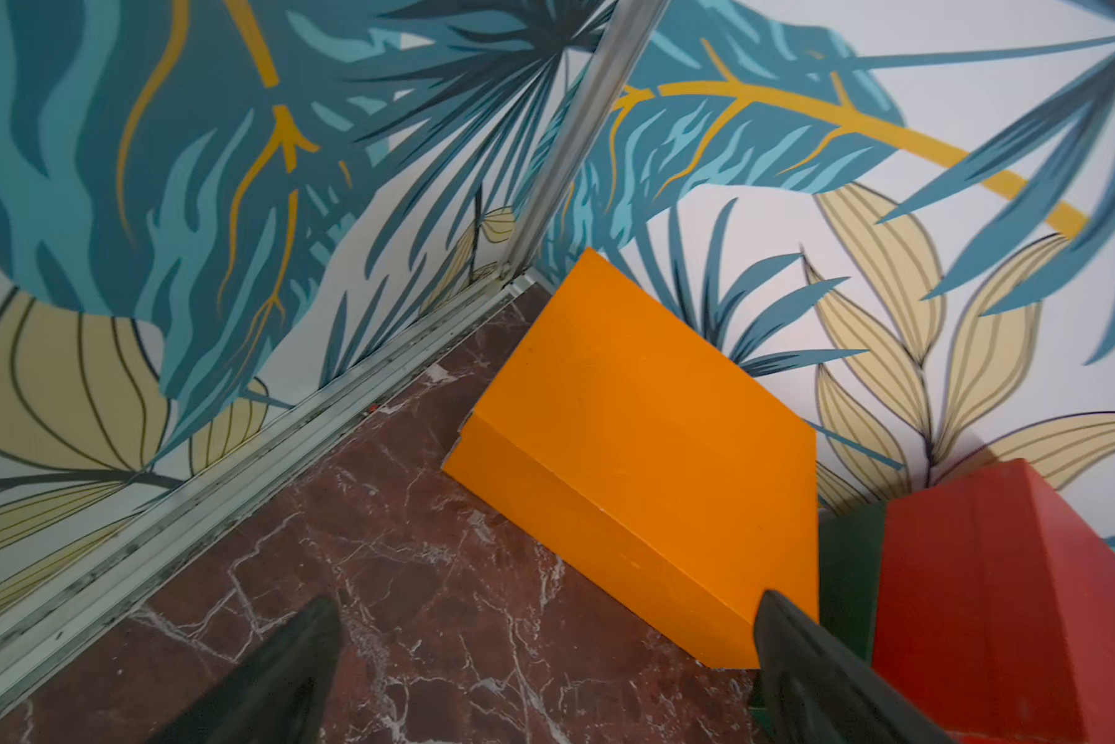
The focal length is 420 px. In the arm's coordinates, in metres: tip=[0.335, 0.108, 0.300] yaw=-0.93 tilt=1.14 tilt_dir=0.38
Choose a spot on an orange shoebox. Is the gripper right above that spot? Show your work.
Orange shoebox: pixel (627, 446)
Going straight down, the gripper lands at: (355, 656)
Gap right in the image ≈ 0.168 m
Gap up in the image ≈ 0.139 m
Image right, in the arm's axes = (cos(yaw), sin(yaw)) = (cos(-0.93), sin(-0.93)) = (0.598, -0.802)
Image up, in the arm's axes = (-sin(yaw), cos(yaw)) = (0.802, 0.598)
Move = gap right × image right + gap up × image up = 0.168 × (0.598, -0.802) + 0.139 × (0.802, 0.598) = (0.212, -0.052) m
New position = tip + move = (0.335, 0.108) + (0.212, -0.052) = (0.547, 0.056) m
Length of the move = √(0.212² + (-0.052)²) = 0.218 m
Lined up (within 0.02 m)? 0.218 ≥ 0.02, so no
